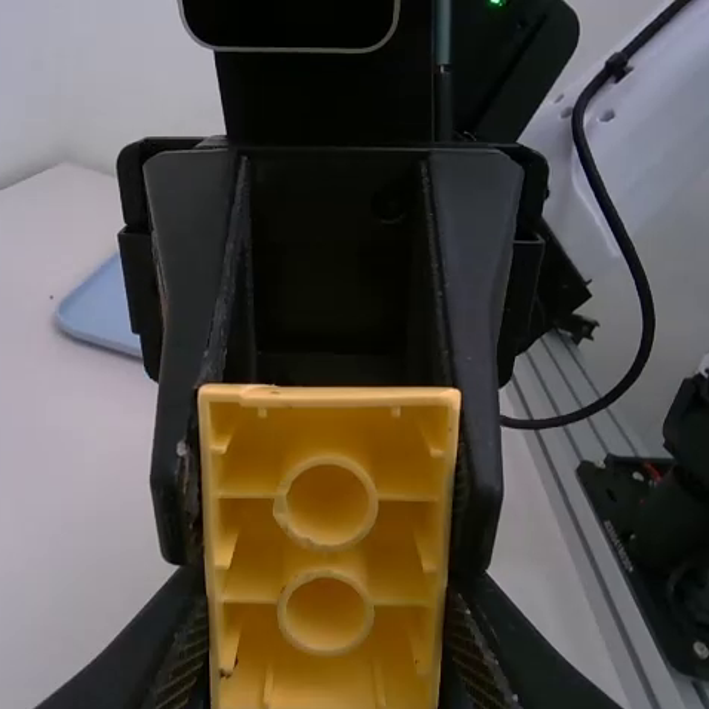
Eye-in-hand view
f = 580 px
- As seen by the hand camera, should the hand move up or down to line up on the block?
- Up
